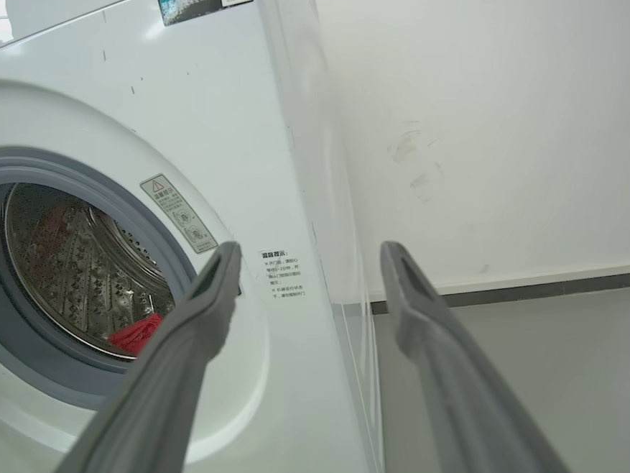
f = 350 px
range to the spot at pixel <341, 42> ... 76.5 centimetres
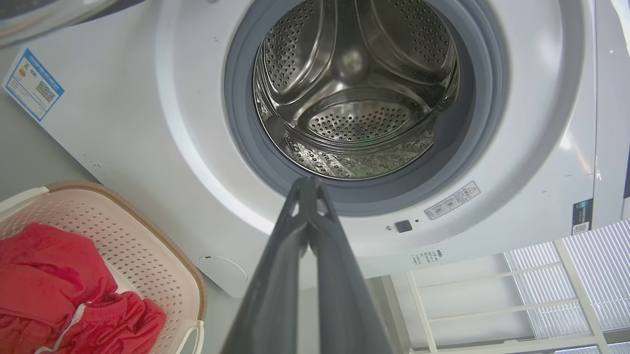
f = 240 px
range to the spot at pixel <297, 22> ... 60.0 centimetres
